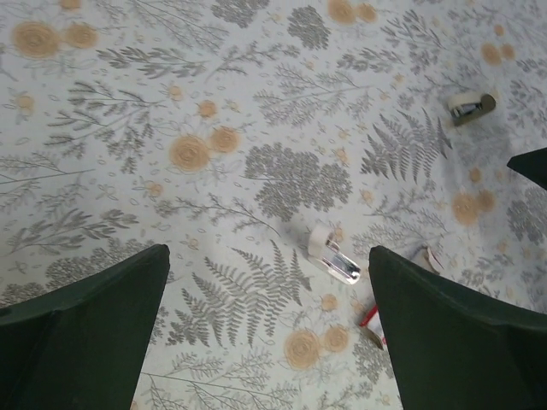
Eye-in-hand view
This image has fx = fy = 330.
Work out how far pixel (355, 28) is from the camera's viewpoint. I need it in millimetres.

about 443 millimetres

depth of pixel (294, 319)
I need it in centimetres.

about 35.1 centimetres

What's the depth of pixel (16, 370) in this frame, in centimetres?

about 6.3 centimetres

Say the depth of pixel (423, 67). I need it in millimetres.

about 468 millimetres

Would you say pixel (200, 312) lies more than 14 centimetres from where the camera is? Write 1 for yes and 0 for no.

1

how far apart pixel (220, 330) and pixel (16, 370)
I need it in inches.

about 11.0 inches

